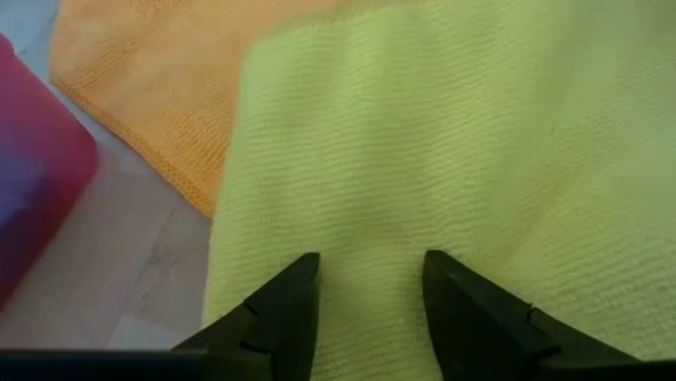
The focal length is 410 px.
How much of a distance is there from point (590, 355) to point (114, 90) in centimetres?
19.3

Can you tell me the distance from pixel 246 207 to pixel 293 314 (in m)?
0.046

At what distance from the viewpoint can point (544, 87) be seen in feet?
0.397

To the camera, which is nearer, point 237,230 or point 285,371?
point 285,371

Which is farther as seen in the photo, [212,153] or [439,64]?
[212,153]

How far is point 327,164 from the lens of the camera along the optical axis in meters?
0.113

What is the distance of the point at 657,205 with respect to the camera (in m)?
0.101

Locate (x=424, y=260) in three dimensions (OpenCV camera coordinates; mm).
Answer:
(22, 18, 104)

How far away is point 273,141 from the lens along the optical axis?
0.117 meters

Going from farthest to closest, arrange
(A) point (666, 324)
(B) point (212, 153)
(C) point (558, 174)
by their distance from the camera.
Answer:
(B) point (212, 153)
(C) point (558, 174)
(A) point (666, 324)

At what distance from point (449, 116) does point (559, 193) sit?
3.7cm

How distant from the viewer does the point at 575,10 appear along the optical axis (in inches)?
4.99

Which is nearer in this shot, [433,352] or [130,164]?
[433,352]

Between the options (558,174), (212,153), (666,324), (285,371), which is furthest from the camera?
(212,153)

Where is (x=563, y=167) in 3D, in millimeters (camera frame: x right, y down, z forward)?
(62, -6, 113)

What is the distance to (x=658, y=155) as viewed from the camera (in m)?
0.110

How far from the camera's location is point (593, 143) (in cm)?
11.5

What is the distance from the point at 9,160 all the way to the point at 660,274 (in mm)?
193

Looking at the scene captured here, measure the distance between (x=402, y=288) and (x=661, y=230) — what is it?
63 millimetres

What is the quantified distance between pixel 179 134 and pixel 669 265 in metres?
0.158

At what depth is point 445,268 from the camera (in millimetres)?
93

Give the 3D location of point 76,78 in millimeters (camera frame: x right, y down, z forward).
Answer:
(-119, -51, 184)

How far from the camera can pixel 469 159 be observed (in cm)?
11.4
